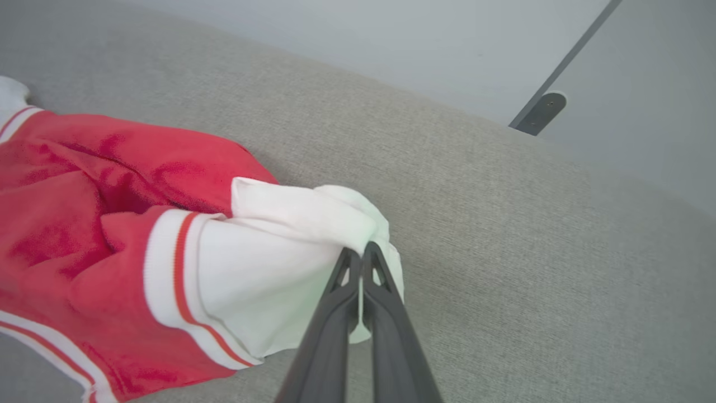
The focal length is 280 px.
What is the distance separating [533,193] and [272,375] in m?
0.247

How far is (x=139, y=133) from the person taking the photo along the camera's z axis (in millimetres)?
170

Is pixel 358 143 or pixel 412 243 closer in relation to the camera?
pixel 412 243

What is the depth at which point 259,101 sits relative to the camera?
0.257 metres

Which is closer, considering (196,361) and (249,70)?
(196,361)

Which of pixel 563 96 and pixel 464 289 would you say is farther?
pixel 563 96

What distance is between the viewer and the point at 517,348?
188mm

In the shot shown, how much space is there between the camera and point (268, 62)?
286 millimetres

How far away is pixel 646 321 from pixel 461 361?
0.162 m

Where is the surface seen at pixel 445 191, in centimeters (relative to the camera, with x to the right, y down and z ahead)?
(7.3, -0.8, 23.3)

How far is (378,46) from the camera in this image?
0.422 m

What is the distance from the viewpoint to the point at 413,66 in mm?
433

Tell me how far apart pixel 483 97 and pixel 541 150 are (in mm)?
206

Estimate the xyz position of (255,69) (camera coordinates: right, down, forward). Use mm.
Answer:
(-102, -132, 278)

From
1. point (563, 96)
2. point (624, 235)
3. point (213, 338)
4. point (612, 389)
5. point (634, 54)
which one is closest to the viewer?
point (213, 338)

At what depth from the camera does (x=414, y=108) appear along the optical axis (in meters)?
0.276

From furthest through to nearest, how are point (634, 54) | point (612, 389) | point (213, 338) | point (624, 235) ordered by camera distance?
point (634, 54) > point (624, 235) > point (612, 389) > point (213, 338)

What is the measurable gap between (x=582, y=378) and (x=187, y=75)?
1.341ft

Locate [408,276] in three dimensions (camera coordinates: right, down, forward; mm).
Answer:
(36, 54, 198)

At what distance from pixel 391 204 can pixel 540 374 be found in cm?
15.4

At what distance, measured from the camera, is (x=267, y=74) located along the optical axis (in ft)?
0.907

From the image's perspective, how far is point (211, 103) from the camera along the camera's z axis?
25.1cm

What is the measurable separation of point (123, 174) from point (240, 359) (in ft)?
0.414
